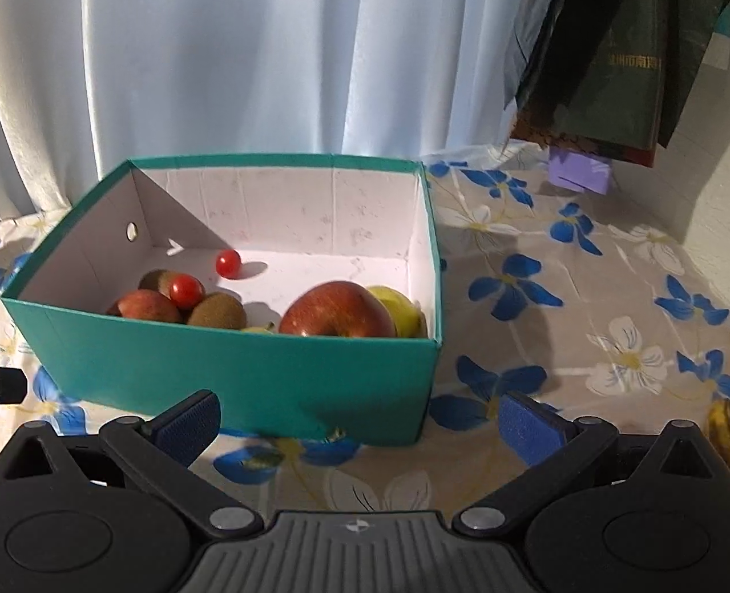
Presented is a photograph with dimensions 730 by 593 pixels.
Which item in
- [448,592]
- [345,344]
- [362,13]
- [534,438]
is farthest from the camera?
[362,13]

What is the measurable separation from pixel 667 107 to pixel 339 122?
16.31 inches

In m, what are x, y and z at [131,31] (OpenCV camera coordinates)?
(-0.267, -0.305, 0.365)

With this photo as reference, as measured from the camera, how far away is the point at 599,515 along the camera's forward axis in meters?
0.051

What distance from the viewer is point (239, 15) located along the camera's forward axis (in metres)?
0.410

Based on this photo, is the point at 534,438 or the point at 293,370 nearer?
the point at 534,438

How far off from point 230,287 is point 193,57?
11.63 inches

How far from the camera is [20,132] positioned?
1.256ft

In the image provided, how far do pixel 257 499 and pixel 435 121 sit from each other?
1.721 ft

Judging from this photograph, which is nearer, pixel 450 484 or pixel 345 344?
pixel 345 344

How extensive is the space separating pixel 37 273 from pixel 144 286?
3.98 inches

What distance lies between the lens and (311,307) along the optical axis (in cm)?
23.1

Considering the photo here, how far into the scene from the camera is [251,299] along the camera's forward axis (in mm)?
372

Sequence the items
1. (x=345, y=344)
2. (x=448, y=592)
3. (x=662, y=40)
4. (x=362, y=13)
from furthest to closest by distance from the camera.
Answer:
(x=362, y=13)
(x=662, y=40)
(x=345, y=344)
(x=448, y=592)

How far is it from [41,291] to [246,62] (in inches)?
14.44

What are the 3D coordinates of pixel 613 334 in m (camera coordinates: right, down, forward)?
(0.235, 0.036, 0.354)

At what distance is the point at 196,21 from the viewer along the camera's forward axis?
1.297ft

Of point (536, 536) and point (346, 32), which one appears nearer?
point (536, 536)

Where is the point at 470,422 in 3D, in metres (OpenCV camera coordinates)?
(0.075, 0.089, 0.288)

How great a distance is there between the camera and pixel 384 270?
0.406 meters

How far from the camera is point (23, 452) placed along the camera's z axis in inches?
2.37

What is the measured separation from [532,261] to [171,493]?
0.432 m

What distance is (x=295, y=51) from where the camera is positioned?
0.462m
